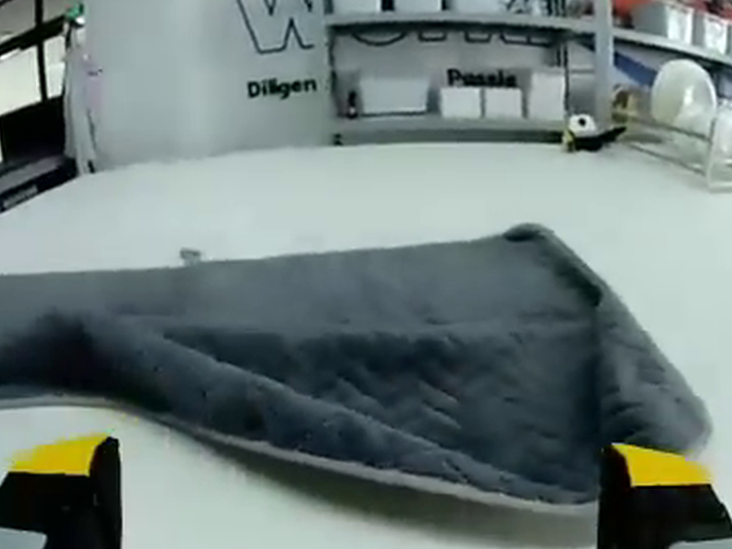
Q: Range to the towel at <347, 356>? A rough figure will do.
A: 0.26 m from the camera.
